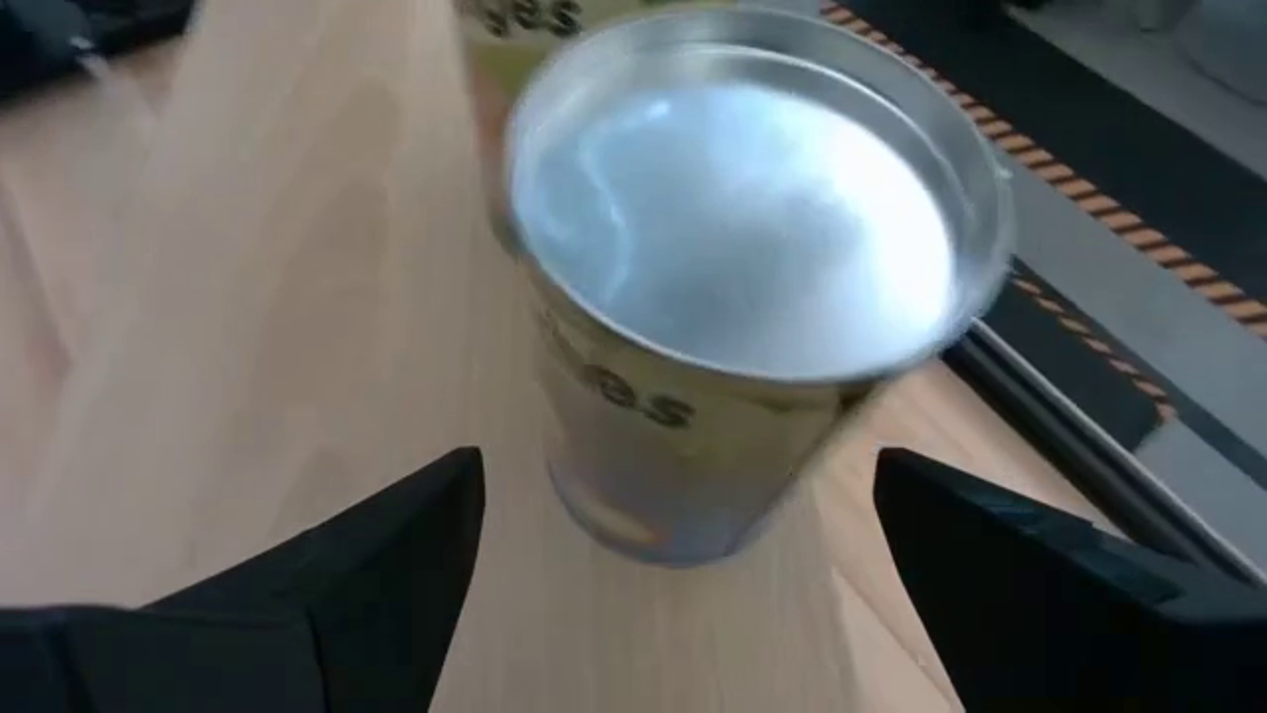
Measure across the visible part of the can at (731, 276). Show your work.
Actual size ≈ 7.0 cm
Opposite edges: (537, 77), (859, 407)
Size in the image = √((859 − 537)² + (407 − 77)²) = 461 px
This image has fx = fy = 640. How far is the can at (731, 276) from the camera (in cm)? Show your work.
Depth = focal length × actual size / size in the image = 640 × 7.0 / 461 = 9.7 cm
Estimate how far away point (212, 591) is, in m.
0.06
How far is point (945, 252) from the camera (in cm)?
9.7
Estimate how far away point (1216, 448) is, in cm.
126.1
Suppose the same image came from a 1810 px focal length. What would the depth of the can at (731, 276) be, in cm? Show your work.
Depth = focal length × actual size / size in the image = 1810 × 7.0 / 461 = 27.5 cm
